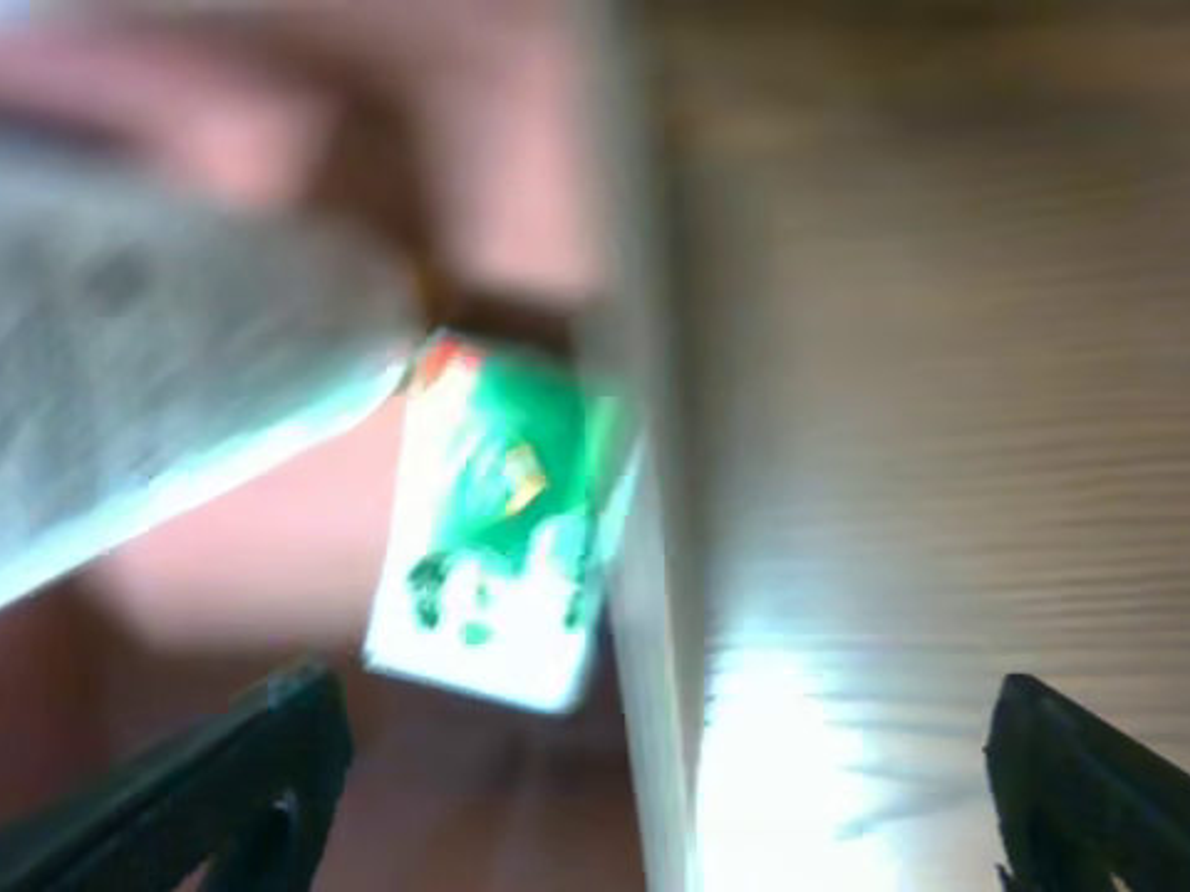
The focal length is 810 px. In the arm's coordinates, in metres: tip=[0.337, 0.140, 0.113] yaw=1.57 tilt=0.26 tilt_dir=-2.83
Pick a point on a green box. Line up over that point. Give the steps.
Green box: at (499, 519)
Where the gripper would land: (697, 489)
Offset right in the image ≈ -0.052 m
Offset up in the image ≈ -0.007 m
Image right, in the arm's axes = (cos(yaw), sin(yaw)) = (cos(1.57), sin(1.57)) = (0.001, 1.000)
Image up, in the arm's axes = (-sin(yaw), cos(yaw)) = (-1.000, 0.001)
Move = offset right × image right + offset up × image up = -0.052 × (0.001, 1.000) + (-0.007) × (-1.000, 0.001) = (0.007, -0.052) m
Goal = tip + move = (0.337, 0.140) + (0.007, -0.052) = (0.344, 0.088) m
Length of the move = √(0.007² + (-0.052)²) = 0.052 m
Lined up already (within 0.02 m)? 0.052 ≥ 0.02, so no
